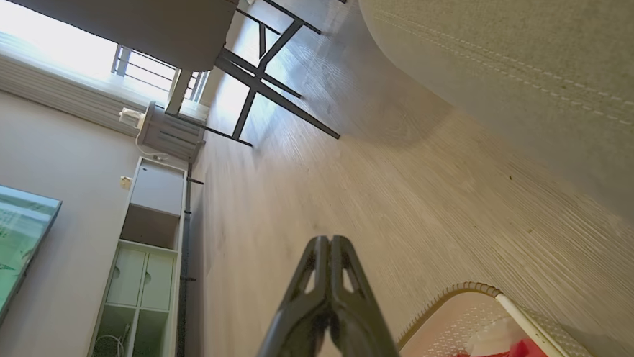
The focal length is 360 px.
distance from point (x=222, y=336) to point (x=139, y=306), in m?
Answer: 0.495
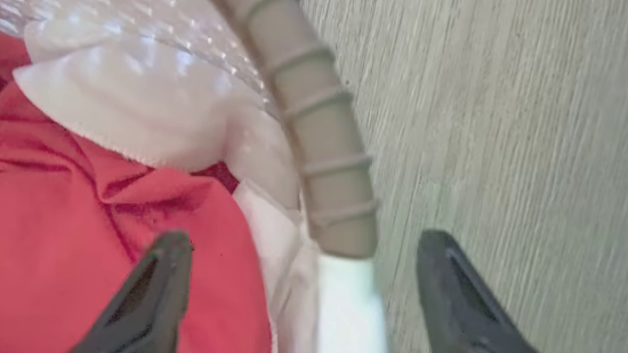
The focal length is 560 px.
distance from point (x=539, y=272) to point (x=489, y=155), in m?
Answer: 0.054
